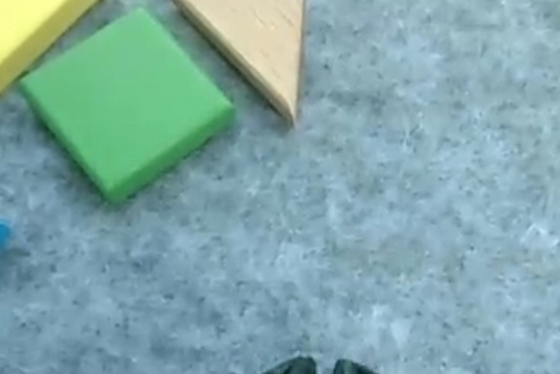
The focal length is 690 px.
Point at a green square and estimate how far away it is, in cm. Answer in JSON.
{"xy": [126, 100], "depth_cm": 15.6}
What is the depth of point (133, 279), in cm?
15.4
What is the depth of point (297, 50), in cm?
16.4
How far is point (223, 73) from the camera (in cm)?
16.9
